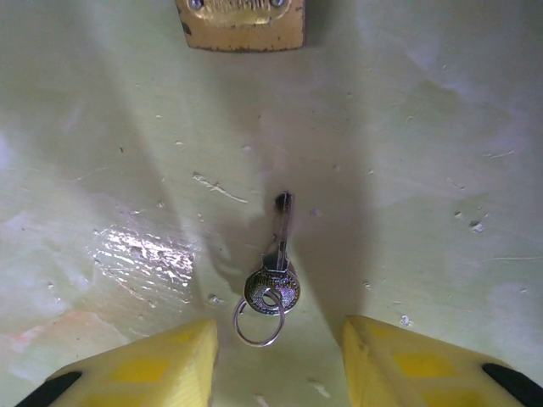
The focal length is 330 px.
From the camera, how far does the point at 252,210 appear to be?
9.3 centimetres

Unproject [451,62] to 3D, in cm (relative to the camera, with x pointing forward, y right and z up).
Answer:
(8.1, 4.4, 3.5)

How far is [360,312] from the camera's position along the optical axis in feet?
0.30

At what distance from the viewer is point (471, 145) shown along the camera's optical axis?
0.273 feet

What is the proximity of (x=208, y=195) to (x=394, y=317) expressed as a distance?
0.06 m

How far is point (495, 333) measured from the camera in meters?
0.09

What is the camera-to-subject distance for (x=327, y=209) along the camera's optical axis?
0.09 meters

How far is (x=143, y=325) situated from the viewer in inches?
3.99

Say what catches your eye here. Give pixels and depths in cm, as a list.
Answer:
- key (277, 263): 9.2 cm

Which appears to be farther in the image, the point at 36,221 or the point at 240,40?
the point at 36,221

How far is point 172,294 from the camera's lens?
9.9 cm

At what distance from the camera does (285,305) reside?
93mm

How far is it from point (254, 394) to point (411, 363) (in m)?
0.05

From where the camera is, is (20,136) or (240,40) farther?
(20,136)

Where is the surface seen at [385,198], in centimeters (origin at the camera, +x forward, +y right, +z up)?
(8.8, 3.0, 0.1)

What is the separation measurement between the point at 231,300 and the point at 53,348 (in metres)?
0.06

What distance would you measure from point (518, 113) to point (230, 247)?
82 mm

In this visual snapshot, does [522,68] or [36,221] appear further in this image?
[36,221]
